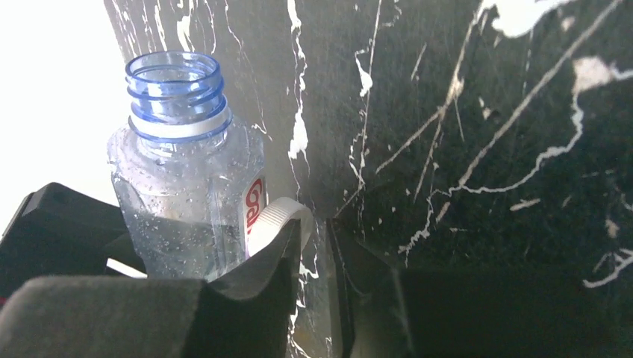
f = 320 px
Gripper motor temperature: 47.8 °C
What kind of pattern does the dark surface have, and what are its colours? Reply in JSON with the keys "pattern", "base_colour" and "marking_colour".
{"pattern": "marble-like veins", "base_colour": "black", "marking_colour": "white"}
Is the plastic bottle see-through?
Yes, the bottle is see-through.
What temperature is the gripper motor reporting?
The gripper motor is reporting 47.8 °C.
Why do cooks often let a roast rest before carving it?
Resting lets the meat hold on to more of its juices when it is cut.
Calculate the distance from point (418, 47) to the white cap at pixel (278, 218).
8.3 cm
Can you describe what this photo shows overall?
An open, clear plastic bottle with a bluish neck stands on a dark surface with pale veins, as seen from a robot's wrist or hand-held gripper. Dark gripper fingers reach in from the bottom edge, with a white ridged cap near their tips. A black object sits at the left, next to a bright white area.
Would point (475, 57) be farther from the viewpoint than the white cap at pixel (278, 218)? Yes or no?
no
